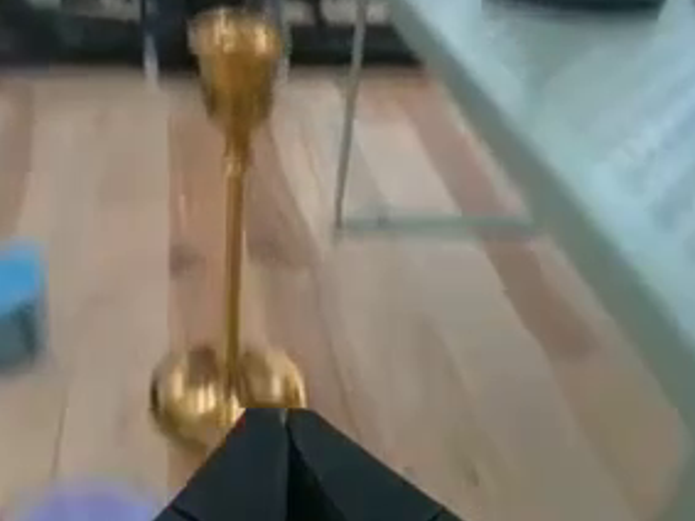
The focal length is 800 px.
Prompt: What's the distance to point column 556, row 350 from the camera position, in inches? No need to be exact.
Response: 16

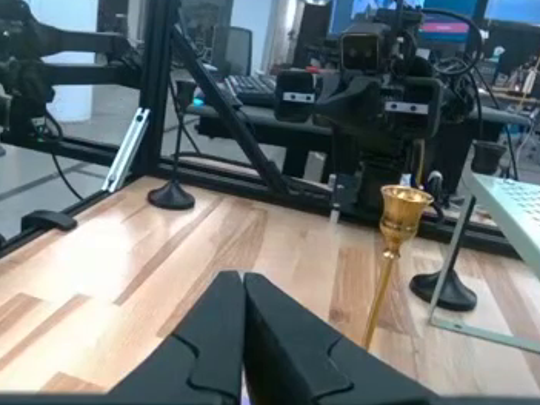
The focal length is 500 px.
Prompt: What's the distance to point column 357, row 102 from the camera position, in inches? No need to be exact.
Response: 21

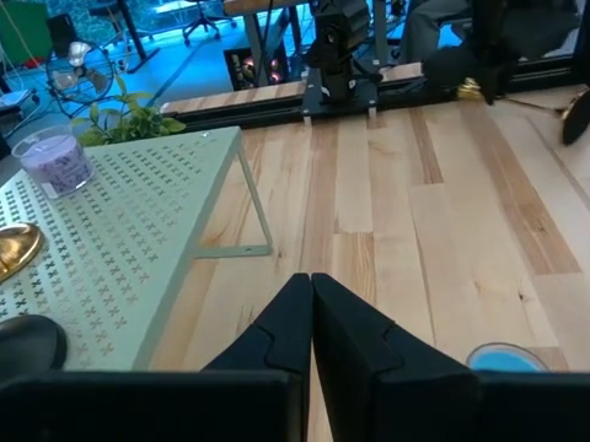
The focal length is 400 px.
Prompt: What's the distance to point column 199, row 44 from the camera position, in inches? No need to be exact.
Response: 162

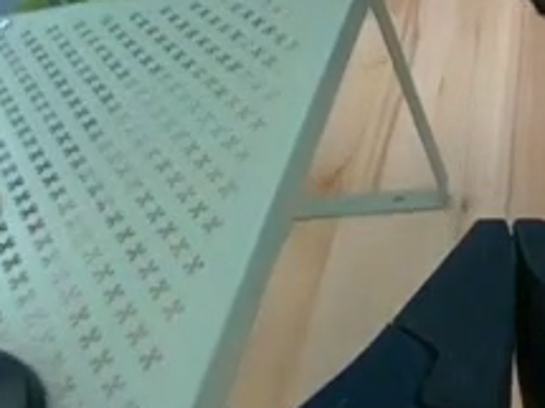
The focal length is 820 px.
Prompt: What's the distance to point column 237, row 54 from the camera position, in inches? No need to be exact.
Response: 14

